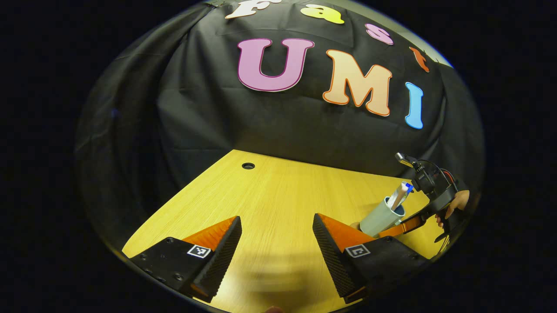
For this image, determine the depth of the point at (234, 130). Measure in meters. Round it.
0.65 meters

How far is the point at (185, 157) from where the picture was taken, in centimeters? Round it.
75 centimeters

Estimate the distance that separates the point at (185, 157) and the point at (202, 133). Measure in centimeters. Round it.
25 centimeters

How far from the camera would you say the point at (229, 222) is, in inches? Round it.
5 inches

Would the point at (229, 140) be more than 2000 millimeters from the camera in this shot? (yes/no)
No

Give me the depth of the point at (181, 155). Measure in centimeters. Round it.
75 centimeters

